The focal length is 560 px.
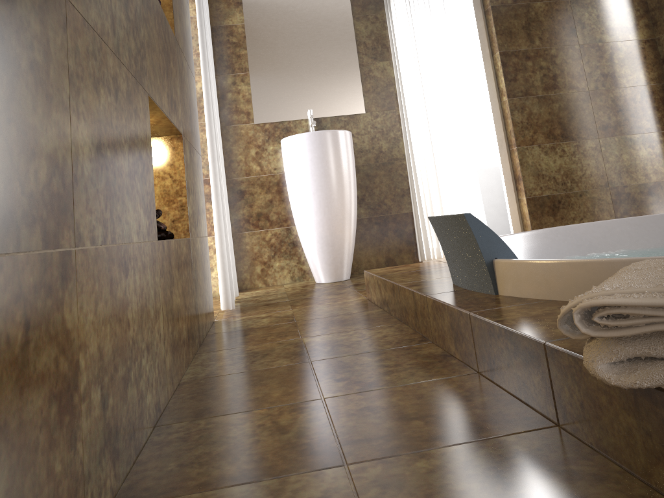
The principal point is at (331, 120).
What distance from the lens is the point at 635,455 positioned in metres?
0.68

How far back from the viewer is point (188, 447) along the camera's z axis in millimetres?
965

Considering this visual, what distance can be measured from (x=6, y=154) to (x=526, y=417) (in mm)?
861

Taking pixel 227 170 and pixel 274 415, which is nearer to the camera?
pixel 274 415

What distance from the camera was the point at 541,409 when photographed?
36.1 inches

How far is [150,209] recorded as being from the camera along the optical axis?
1262 mm

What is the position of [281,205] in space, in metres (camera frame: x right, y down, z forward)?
(-0.33, 0.57, 3.71)

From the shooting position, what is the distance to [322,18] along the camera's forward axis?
3989mm

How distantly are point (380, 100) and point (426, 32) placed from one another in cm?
61

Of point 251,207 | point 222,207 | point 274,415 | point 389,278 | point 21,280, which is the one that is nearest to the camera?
point 21,280

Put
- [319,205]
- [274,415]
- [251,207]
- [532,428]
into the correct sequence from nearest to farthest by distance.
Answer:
[532,428] < [274,415] < [319,205] < [251,207]

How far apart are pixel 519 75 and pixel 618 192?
1.09 metres

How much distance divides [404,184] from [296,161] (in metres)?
0.86

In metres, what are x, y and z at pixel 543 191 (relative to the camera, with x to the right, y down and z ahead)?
(1.49, 0.50, 3.94)

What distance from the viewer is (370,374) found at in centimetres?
128

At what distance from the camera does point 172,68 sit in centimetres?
187

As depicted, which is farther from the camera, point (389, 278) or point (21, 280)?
point (389, 278)

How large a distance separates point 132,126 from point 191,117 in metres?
1.13

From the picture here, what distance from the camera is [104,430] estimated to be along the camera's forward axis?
788mm

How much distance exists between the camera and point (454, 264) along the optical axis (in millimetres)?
1616

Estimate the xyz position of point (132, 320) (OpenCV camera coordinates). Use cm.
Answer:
(-36, 36, 101)

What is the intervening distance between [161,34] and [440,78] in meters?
2.62

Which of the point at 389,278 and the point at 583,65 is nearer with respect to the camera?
the point at 389,278
